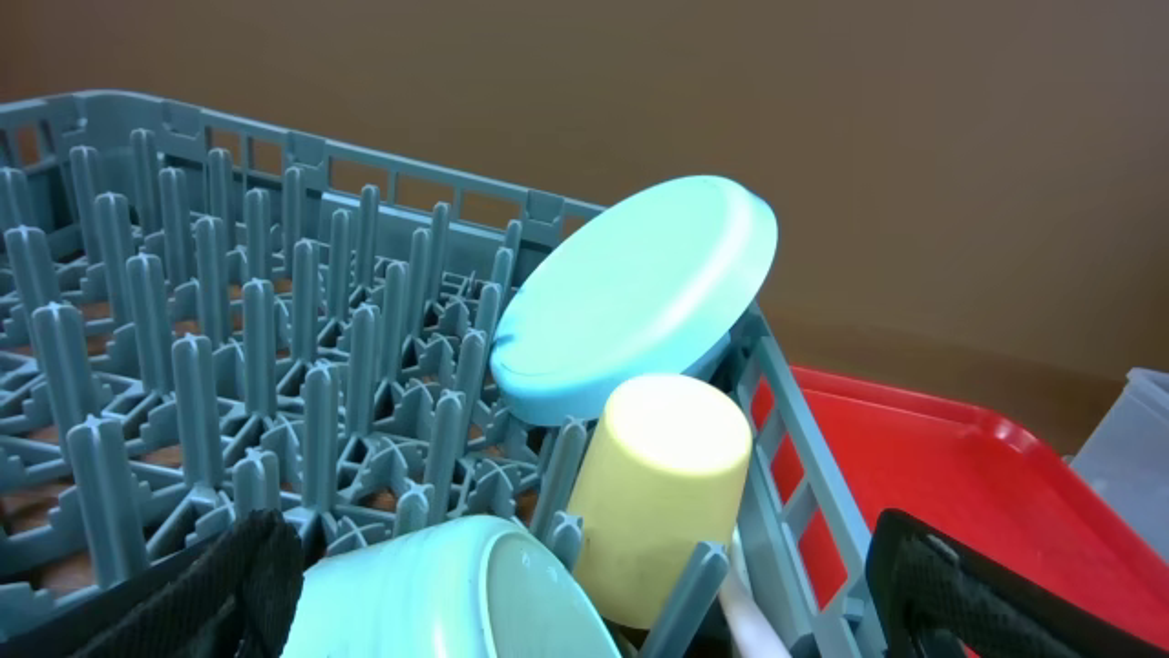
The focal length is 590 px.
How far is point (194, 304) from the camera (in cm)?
37.9
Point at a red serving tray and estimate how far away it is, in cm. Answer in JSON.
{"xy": [939, 459], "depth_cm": 46.1}
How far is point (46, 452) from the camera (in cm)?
26.3
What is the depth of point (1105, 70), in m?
0.532
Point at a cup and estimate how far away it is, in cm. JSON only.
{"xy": [654, 496], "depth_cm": 22.1}
